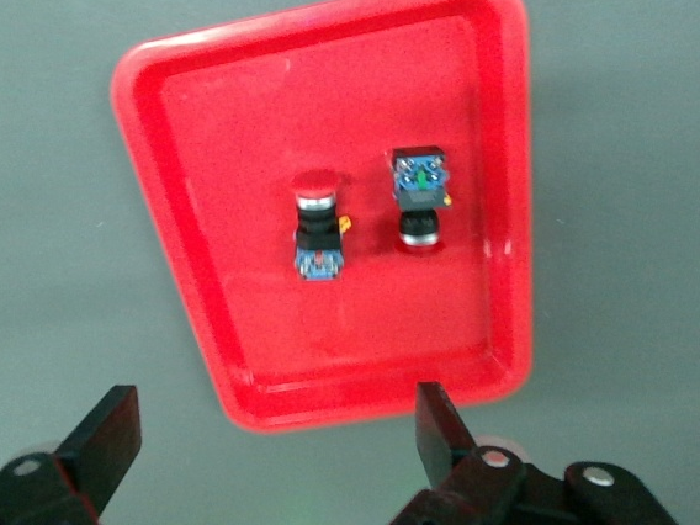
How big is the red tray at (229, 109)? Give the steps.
Physical span: about 26.5 cm
Edges: (166, 253), (529, 175)
Span in pixels = sqrt((529 - 166)^2 + (253 - 175)^2) = 371 px
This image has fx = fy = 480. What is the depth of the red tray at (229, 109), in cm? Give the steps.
Depth = focal length * physical span / span in pixels = 480 * 26.5 / 371 = 34.3 cm
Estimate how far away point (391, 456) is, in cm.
47.8
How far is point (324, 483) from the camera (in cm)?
49.4
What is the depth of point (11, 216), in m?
0.372
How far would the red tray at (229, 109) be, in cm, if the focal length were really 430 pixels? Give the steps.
Depth = focal length * physical span / span in pixels = 430 * 26.5 / 371 = 30.7 cm
